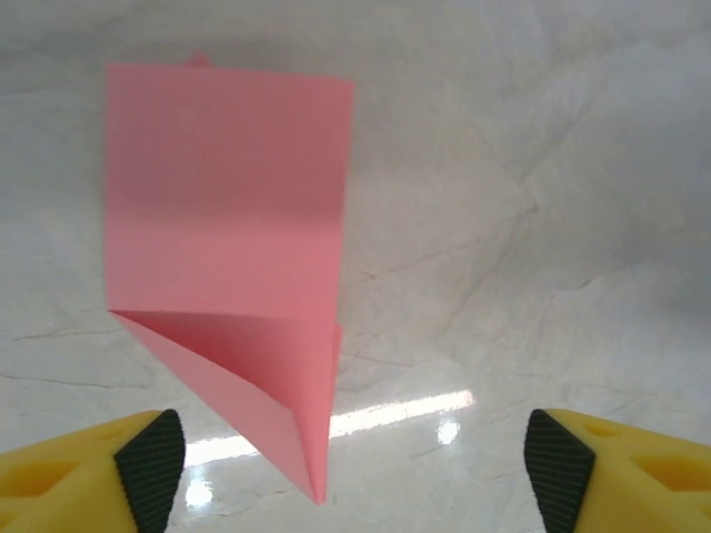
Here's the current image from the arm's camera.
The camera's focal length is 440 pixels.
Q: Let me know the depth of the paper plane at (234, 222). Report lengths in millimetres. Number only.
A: 195
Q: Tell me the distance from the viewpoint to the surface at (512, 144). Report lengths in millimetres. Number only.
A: 225
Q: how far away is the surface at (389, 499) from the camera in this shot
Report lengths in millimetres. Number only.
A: 228
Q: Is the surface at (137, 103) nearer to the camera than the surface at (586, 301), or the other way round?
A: surface at (137, 103)
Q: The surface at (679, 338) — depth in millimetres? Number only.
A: 267
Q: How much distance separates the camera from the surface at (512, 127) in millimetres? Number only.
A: 224
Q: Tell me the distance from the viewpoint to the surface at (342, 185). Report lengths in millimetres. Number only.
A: 206
